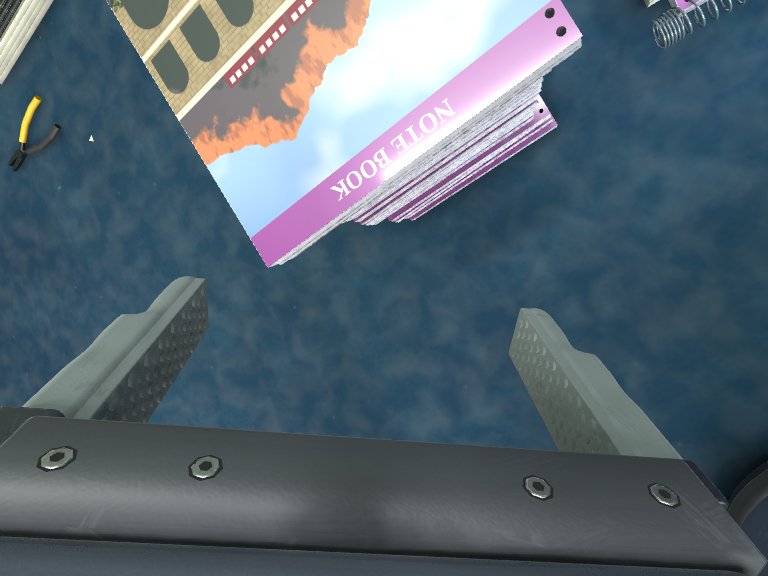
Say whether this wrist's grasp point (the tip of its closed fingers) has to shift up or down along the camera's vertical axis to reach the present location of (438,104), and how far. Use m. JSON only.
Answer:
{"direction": "up", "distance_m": 0.105}

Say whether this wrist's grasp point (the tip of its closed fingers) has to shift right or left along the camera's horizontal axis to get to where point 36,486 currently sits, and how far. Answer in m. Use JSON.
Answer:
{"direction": "left", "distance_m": 0.039}

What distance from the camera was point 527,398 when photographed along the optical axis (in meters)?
0.611

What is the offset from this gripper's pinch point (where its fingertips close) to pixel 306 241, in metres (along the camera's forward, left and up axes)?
(0.116, 0.041, 0.040)

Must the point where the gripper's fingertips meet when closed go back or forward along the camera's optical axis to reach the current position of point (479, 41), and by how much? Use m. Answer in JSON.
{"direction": "forward", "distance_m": 0.056}

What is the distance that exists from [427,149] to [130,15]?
21.4 cm

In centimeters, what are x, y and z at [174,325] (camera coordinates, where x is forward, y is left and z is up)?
(12.8, 6.0, -1.1)

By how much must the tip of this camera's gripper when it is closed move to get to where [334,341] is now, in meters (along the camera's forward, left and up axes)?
(0.533, 0.070, -0.072)

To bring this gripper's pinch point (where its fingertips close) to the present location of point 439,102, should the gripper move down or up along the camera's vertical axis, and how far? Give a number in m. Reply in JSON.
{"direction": "up", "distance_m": 0.106}

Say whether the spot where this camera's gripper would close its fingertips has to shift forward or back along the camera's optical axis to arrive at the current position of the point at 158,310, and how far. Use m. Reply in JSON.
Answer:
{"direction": "back", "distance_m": 0.033}

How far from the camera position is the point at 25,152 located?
0.836m

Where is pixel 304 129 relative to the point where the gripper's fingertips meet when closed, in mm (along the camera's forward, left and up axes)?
(96, 39, 102)

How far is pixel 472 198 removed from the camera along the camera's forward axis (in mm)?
586

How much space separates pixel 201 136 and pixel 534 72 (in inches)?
7.85

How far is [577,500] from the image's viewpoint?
6.9cm

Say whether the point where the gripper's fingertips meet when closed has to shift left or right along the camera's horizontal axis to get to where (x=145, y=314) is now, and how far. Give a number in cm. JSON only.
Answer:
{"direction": "left", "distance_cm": 6.0}

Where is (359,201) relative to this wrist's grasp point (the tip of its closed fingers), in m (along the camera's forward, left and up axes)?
(0.096, 0.007, 0.061)

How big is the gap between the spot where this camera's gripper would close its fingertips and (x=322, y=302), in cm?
53.5

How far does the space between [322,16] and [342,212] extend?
0.344 feet

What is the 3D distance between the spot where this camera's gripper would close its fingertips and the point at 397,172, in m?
0.113
